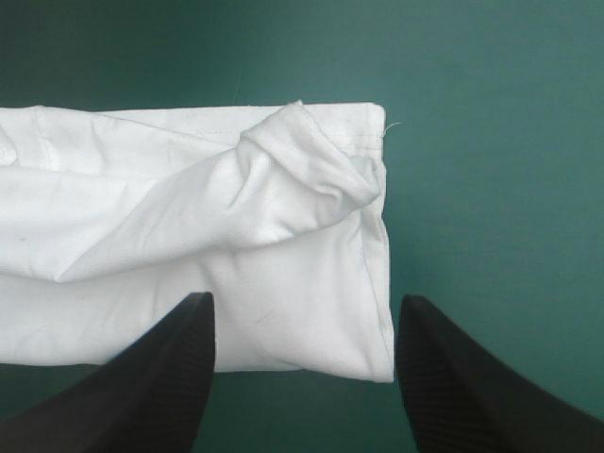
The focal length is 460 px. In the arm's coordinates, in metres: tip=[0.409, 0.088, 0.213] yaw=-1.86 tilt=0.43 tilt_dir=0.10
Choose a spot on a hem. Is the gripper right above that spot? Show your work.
Hem: at (381, 235)
Where the gripper would land: (337, 282)
Offset right in the image: about 0.020 m
Offset up in the image: about 0.022 m
Image right, in the arm's axes = (cos(yaw), sin(yaw)) = (cos(-1.86), sin(-1.86)) = (-0.285, -0.958)
Image up, in the arm's axes = (-sin(yaw), cos(yaw)) = (0.958, -0.285)
Move = offset right * image right + offset up * image up = 0.020 * (-0.285, -0.958) + 0.022 * (0.958, -0.285) = (0.015, -0.025) m
New position = tip + move = (0.409, 0.088) + (0.015, -0.025) = (0.424, 0.063) m
Length of the move = sqrt(0.015^2 + (-0.025)^2) = 0.029 m
Lined up (within 0.02 m)? 0.029 >= 0.02, so no
